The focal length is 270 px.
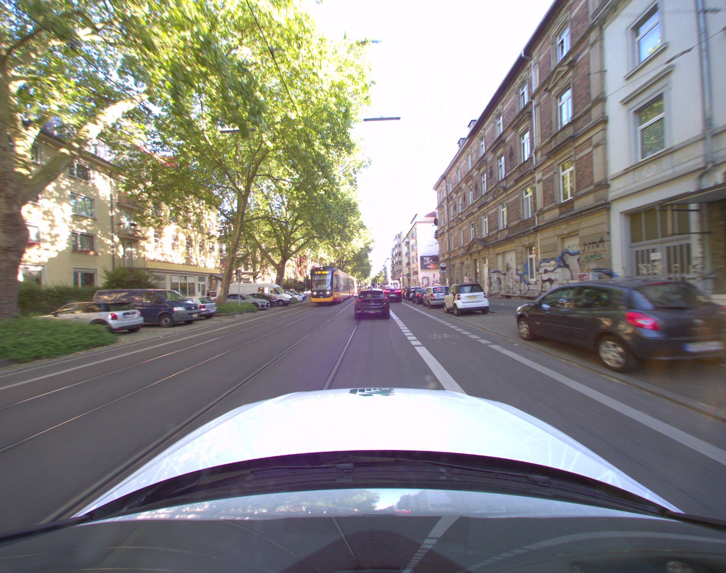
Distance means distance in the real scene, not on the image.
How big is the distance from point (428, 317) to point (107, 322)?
13.5 m

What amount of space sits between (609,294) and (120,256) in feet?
106

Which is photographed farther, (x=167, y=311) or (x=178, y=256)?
(x=178, y=256)

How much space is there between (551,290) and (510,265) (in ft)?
51.9

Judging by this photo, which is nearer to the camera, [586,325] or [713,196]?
[586,325]

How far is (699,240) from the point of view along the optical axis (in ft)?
27.2

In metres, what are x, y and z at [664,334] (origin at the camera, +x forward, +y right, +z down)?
(4.11, 4.49, 0.74)

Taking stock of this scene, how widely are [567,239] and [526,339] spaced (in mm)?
10300

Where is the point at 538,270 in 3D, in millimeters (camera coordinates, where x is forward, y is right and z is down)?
(16624, 10417, -876)

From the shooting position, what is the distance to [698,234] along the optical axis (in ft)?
27.2

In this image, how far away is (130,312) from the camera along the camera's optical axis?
11.7m

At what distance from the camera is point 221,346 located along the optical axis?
24.9ft

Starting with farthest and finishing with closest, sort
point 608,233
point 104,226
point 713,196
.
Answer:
point 104,226 → point 608,233 → point 713,196

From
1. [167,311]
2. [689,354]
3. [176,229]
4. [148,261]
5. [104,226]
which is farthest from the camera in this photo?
[176,229]

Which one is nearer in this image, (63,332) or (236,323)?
(63,332)

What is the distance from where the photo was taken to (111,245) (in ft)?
75.5

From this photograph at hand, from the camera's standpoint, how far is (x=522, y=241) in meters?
18.2

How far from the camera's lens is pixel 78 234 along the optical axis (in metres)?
20.6

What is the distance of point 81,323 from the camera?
9.30 m

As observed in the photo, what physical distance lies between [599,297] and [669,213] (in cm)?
619

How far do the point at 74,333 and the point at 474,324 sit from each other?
44.4ft

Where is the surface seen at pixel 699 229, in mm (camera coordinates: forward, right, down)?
(8292, 10108, -1676)

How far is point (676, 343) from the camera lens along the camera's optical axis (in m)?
4.09
